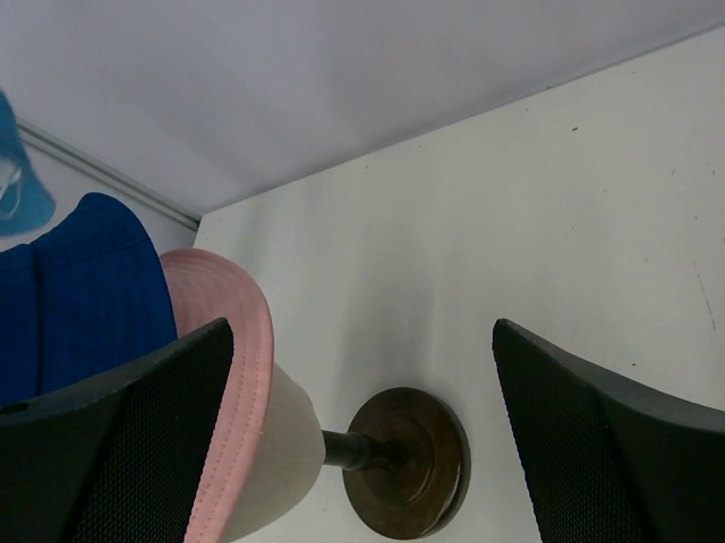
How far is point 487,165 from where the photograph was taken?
0.582m

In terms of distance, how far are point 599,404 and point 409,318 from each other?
484mm

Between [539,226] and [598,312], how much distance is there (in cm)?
12.1

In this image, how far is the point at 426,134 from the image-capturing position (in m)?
0.676

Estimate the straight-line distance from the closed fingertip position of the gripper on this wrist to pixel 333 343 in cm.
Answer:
48.6

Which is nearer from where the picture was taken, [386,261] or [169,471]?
[169,471]

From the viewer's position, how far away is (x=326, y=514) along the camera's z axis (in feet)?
1.719

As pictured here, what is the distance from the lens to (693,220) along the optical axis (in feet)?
1.353

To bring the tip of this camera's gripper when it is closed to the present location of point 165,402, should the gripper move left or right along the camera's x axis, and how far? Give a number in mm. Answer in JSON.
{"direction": "left", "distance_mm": 45}

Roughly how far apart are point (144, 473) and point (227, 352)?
2.12 inches

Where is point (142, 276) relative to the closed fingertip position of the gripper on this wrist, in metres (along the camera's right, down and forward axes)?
(-0.107, -0.016, 0.061)

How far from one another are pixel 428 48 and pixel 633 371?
0.435 metres

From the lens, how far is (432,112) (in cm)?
64.8

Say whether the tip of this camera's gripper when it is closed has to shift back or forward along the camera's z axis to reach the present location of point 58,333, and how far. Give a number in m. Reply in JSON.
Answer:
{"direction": "forward", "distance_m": 0.034}

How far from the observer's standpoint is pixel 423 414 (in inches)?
18.96

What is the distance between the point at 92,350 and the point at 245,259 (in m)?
0.663

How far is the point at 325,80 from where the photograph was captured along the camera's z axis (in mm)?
616

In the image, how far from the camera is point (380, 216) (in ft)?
2.183

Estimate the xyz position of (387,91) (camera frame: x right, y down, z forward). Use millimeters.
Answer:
(29, -258, 622)

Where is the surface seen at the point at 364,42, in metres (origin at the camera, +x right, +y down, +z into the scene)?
(-0.004, -0.292, 0.553)

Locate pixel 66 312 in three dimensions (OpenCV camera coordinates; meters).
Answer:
(-0.130, 0.017, 0.190)

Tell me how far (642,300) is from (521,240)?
14.3cm

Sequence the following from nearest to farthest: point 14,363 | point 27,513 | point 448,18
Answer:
point 27,513 < point 14,363 < point 448,18

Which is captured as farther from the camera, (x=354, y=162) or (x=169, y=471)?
(x=354, y=162)

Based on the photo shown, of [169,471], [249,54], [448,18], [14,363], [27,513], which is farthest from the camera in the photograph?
[249,54]

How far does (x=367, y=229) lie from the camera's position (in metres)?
0.673

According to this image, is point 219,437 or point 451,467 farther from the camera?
point 451,467
